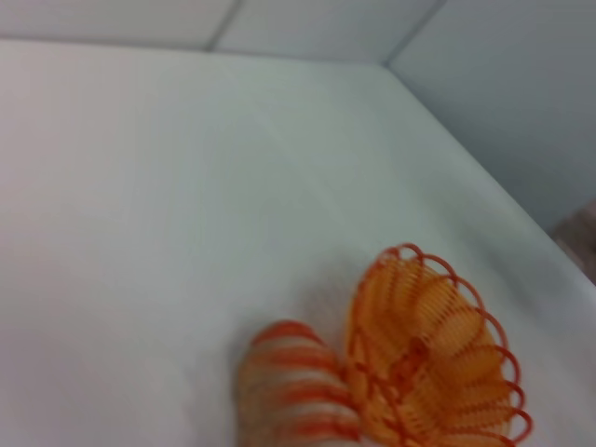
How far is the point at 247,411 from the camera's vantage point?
274 mm

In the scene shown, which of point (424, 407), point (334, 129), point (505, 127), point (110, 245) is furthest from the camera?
point (505, 127)

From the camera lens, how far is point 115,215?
0.321 meters

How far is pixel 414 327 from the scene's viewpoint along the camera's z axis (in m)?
0.400

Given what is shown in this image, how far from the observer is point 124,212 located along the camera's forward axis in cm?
32.7

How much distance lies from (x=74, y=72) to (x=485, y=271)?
1.380ft

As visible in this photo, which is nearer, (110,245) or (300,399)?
(300,399)

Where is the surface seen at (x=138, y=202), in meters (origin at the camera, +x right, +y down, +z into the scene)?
(-0.091, -0.014, 0.339)

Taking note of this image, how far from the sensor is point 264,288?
357 millimetres

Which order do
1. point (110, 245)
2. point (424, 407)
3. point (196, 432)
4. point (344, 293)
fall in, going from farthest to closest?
point (344, 293), point (424, 407), point (110, 245), point (196, 432)

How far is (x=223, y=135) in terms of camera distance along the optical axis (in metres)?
0.445

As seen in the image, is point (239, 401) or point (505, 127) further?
point (505, 127)

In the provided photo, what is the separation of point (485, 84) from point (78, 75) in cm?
59.3

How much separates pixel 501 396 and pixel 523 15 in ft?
1.865

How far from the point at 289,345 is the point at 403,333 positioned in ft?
0.417

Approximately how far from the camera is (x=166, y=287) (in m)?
0.309

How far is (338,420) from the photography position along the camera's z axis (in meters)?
0.271

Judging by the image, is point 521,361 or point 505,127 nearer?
point 521,361

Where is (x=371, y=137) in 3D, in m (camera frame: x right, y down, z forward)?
(0.088, -0.099, 0.631)

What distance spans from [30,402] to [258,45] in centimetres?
43.3

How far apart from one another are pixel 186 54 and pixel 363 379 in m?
0.335

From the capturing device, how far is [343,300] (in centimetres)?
39.9

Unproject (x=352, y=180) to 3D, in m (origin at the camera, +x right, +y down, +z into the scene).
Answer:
(0.057, -0.044, 0.533)
